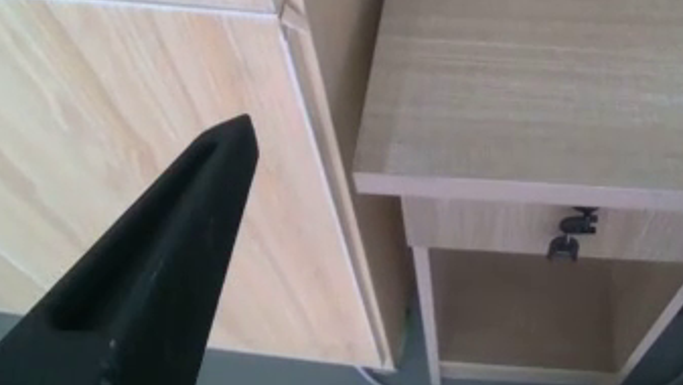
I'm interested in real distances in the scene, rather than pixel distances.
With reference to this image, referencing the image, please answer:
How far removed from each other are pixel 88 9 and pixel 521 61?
309 millimetres

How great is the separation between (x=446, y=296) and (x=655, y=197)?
60.6 centimetres

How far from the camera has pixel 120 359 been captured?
0.086m

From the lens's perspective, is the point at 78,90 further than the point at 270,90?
Yes

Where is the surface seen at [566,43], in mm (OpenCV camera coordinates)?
(182, -120, 522)

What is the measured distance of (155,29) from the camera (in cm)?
45.7

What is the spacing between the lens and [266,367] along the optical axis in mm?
1158

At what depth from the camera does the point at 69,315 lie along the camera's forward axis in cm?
9.2

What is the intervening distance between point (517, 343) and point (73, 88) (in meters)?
0.714

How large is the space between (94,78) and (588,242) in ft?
1.326

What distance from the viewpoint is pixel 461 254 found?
41.86 inches

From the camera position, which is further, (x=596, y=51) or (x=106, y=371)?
(x=596, y=51)

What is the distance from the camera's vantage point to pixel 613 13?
534mm

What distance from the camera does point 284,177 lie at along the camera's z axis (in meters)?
0.590

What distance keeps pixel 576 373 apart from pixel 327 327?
0.380 meters

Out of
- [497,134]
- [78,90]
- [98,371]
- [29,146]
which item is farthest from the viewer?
[29,146]

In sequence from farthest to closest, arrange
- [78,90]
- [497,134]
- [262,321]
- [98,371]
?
[262,321] → [78,90] → [497,134] → [98,371]

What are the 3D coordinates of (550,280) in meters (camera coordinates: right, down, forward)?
(0.329, 0.141, 1.032)

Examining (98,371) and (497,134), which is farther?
(497,134)

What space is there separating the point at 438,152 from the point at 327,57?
0.107 meters

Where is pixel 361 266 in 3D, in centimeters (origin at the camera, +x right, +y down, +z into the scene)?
(2.5, 8.1, 74.3)

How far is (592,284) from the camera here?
1019 mm

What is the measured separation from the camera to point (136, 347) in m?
0.090
